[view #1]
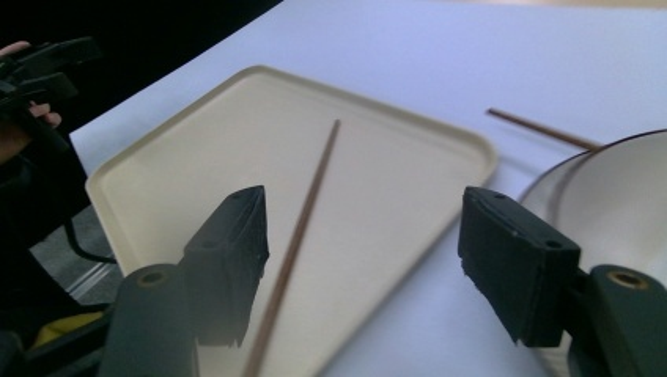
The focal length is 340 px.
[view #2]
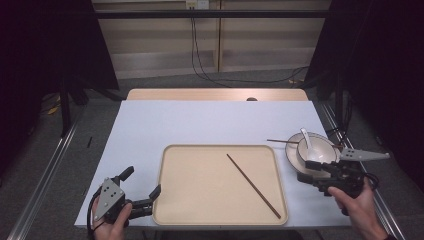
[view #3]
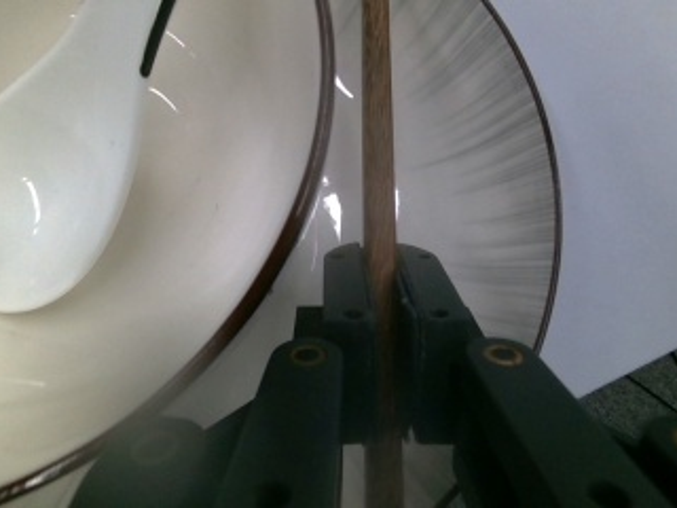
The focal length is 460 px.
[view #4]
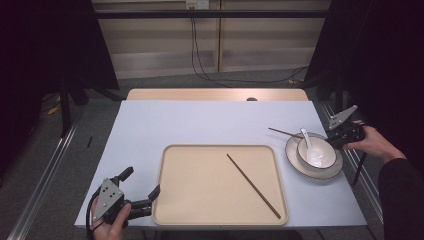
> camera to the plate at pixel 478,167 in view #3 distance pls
Looks like 119 mm.
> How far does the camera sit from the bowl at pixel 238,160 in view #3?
It's 118 mm away.
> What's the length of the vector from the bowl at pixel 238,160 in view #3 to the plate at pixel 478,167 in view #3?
62 mm
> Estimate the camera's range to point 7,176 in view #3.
It's about 97 mm away.
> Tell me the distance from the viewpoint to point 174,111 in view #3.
114 mm or so.
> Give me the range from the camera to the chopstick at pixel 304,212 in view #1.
The camera is 276 mm from the chopstick at pixel 304,212 in view #1.
